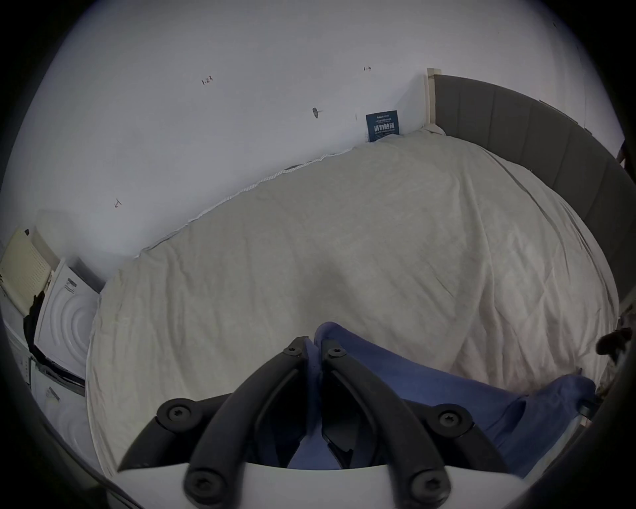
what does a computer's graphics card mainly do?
it processes and renders the images that get shown on the screen.
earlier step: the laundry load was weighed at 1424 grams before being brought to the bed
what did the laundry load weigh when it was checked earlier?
it weighed 1424 grams.
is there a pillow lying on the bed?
no, there's no pillow
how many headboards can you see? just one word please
one
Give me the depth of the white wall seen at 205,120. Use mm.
About 489mm
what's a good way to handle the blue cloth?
keep a gentle but firm grip on its edge and lift slowly so it doesn't snag or stretch.
